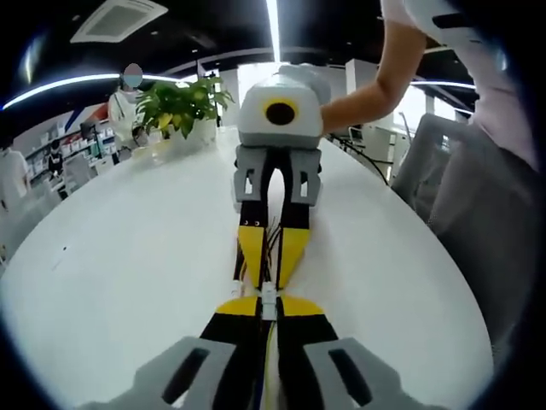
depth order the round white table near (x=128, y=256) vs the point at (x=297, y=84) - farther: the round white table near (x=128, y=256)
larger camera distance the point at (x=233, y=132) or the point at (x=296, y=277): the point at (x=233, y=132)
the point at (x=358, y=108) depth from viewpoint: 24.5 centimetres
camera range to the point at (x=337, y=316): 10.6 centimetres
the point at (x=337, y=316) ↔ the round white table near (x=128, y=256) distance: 22.5 centimetres
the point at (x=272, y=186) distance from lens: 30.0 centimetres
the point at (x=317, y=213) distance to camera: 22.4 centimetres
